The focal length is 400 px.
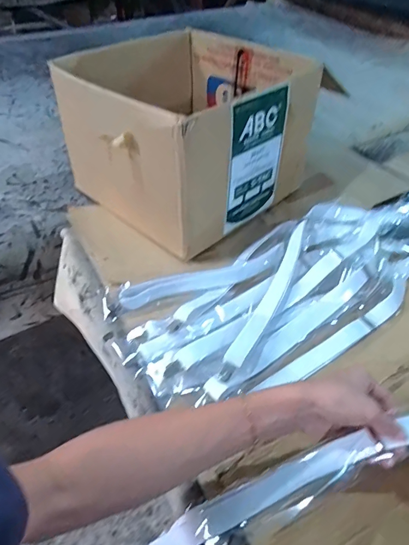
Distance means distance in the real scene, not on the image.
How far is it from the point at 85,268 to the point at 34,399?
0.99 m

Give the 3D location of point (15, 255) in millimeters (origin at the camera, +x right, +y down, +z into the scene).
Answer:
(-339, -30, 723)

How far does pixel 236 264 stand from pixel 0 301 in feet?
1.47

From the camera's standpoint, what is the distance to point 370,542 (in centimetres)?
41.4

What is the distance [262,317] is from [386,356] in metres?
0.18

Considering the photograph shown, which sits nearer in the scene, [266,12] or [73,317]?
[73,317]

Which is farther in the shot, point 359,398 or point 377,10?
point 377,10

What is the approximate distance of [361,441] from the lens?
1.377 ft

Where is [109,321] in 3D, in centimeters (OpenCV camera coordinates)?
(-14.2, 7.3, 60.1)

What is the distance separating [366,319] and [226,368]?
9.72 inches

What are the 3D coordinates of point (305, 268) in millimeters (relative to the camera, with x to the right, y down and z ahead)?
(165, -6, 661)

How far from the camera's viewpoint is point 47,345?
4.919 ft

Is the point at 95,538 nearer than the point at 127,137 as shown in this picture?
No

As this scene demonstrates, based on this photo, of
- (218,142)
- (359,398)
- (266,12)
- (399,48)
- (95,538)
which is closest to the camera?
(359,398)

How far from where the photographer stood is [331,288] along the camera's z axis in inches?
24.56

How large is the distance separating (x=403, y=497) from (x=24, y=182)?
86.3 centimetres

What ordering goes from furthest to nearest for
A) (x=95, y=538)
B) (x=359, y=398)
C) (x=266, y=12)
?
(x=266, y=12)
(x=95, y=538)
(x=359, y=398)

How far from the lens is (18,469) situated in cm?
31.5

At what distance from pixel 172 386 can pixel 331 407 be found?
0.21m

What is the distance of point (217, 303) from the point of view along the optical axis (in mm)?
612

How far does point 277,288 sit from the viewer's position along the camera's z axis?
627 mm

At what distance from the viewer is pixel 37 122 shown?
3.519 ft

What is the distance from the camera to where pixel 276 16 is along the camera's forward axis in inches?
77.53
